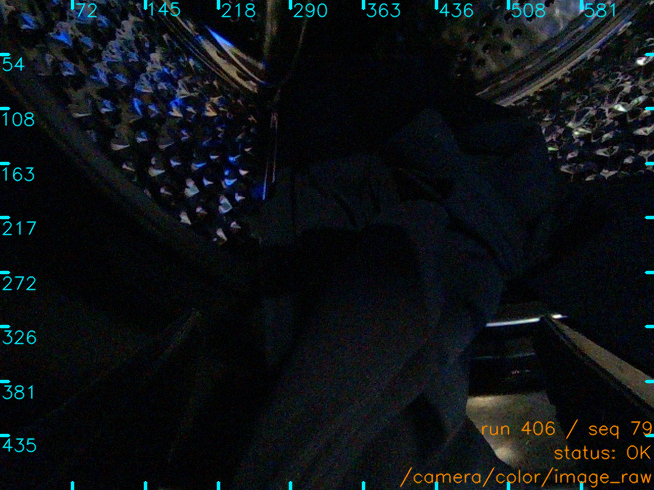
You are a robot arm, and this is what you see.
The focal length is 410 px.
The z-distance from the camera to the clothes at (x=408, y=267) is 159 mm.
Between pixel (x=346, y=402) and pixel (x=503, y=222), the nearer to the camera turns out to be pixel (x=346, y=402).
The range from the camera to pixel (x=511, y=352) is 210 mm.
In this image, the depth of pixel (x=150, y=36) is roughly 338 mm.
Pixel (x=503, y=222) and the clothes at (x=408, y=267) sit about 102 mm from each other.
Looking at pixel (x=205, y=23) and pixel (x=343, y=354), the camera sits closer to pixel (x=343, y=354).
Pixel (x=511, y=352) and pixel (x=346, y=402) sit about 131 mm from each other.
